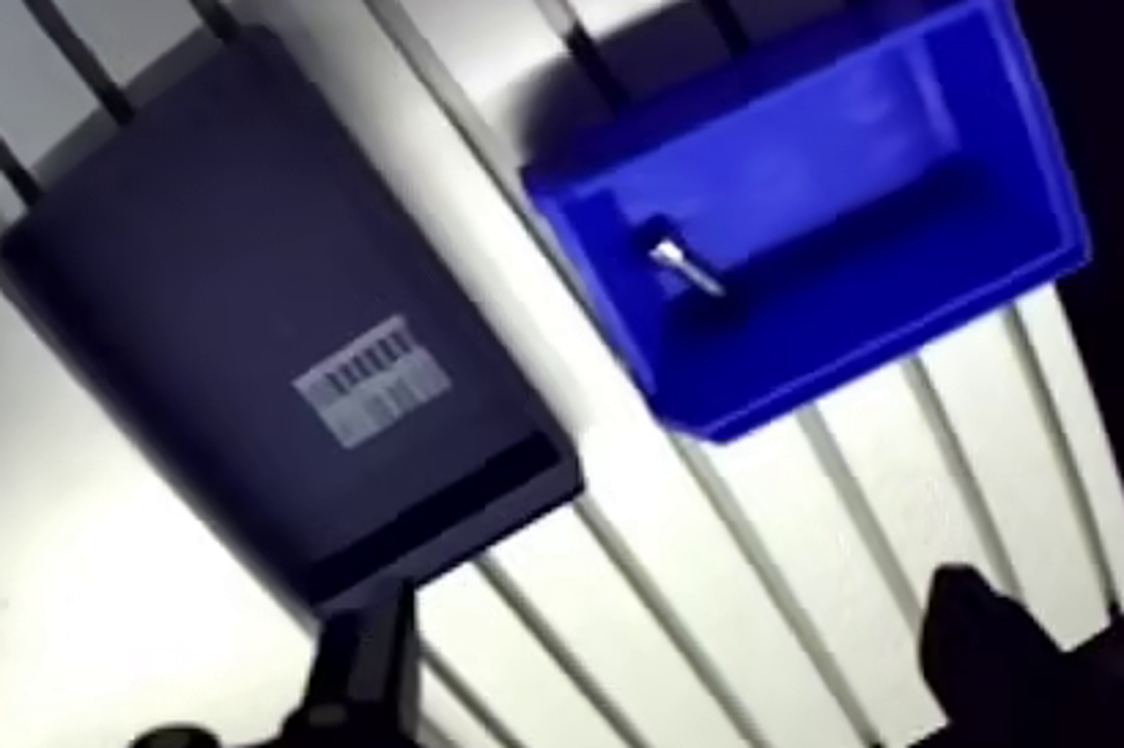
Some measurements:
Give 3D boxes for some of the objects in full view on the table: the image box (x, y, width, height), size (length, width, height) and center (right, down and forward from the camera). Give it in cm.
dark gray plastic box: [3, 30, 578, 581]; [20.7, 13.9, 2.3]; [-10.6, -0.5, 38.1] cm

